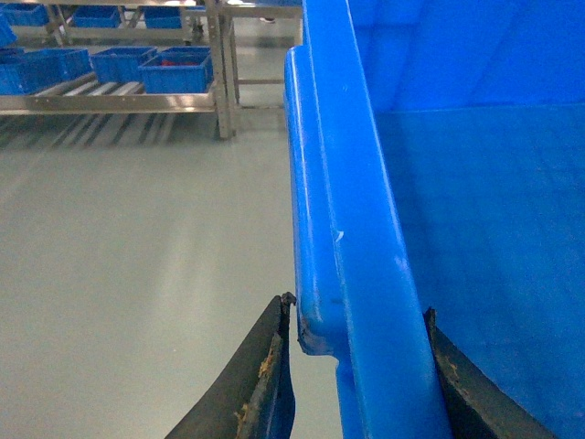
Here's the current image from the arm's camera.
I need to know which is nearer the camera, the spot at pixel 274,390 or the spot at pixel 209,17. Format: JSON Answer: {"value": "spot at pixel 274,390"}
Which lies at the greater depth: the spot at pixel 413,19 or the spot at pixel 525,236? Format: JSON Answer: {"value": "spot at pixel 525,236"}
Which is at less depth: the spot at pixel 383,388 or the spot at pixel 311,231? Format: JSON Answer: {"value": "spot at pixel 383,388"}
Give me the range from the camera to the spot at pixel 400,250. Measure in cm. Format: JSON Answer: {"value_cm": 7.9}
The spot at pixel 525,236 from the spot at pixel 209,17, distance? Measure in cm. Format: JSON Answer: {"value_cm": 170.2}
